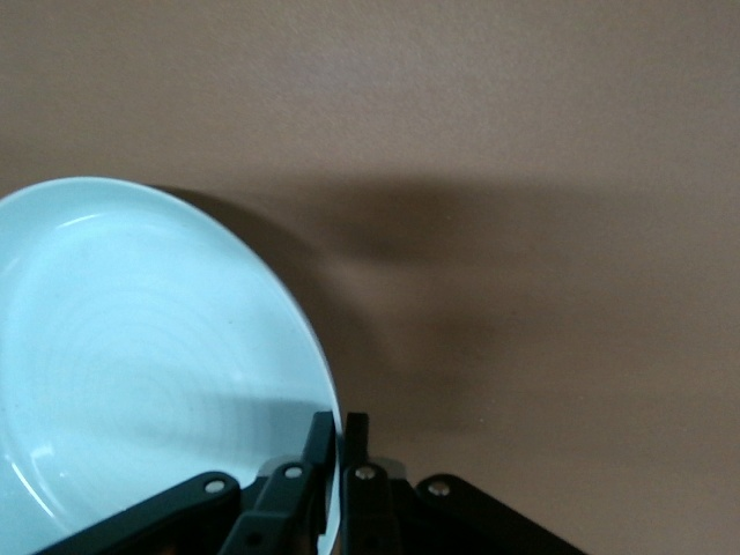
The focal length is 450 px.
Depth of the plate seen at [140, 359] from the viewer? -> About 7 inches
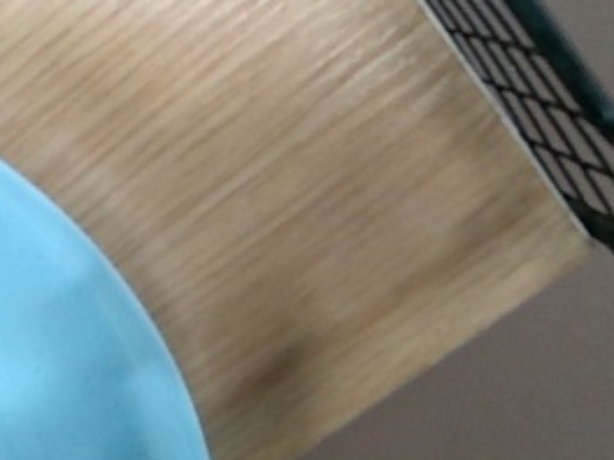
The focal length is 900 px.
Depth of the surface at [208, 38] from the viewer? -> About 6 inches
